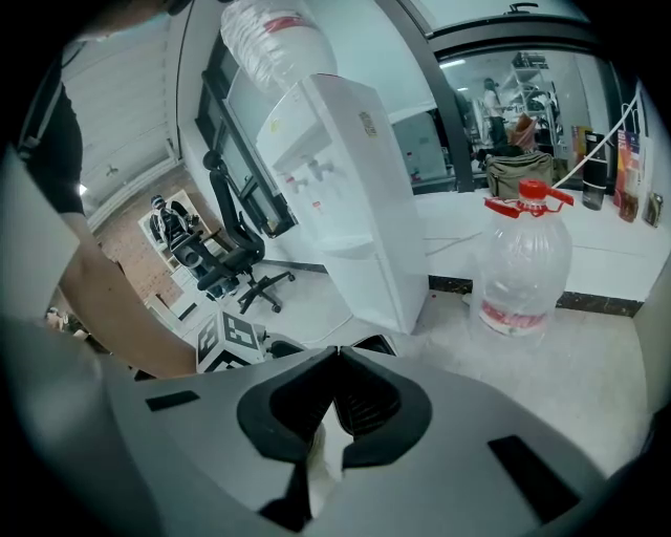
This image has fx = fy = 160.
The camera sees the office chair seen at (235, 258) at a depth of 1003 mm.
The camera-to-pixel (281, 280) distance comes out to 1587 mm.
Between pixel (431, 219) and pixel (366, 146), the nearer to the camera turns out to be pixel (366, 146).
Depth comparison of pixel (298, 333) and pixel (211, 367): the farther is pixel (298, 333).
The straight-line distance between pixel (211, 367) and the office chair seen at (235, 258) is 1064 mm.
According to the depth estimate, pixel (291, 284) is 1425 mm from the camera.
